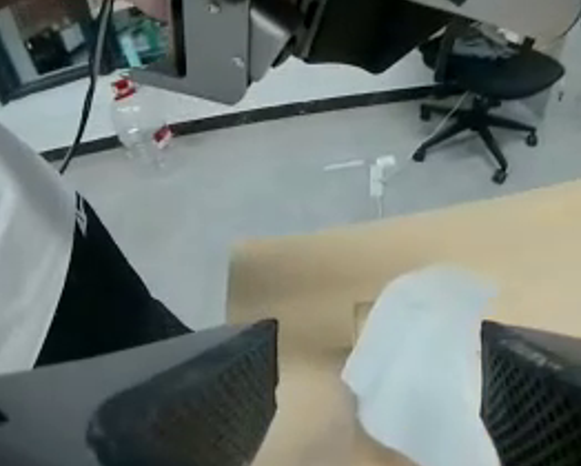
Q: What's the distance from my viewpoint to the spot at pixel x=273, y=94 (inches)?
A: 73.8 inches
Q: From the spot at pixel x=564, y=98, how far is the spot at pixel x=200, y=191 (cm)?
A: 204.5 centimetres
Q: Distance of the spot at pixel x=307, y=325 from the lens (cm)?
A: 32.1 centimetres
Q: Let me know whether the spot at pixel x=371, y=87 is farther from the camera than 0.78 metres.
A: yes
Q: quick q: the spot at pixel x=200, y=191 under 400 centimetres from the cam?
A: yes
